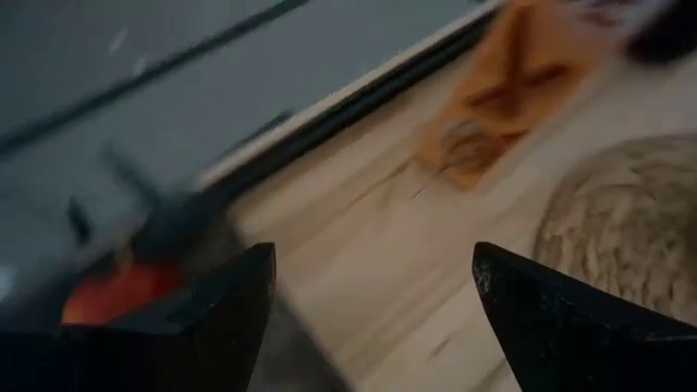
- What's the depth of the point at x=553, y=119 in this frame?
- 0.362 metres
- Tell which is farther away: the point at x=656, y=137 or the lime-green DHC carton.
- I'd need a view that shows the lime-green DHC carton, and this one doesn't.
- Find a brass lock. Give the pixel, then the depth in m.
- I don't see the brass lock anywhere in the frame.
- Estimate how far the point at x=480, y=60 lies from the red apple at x=114, y=294 in the physical scene.
- 0.267 metres
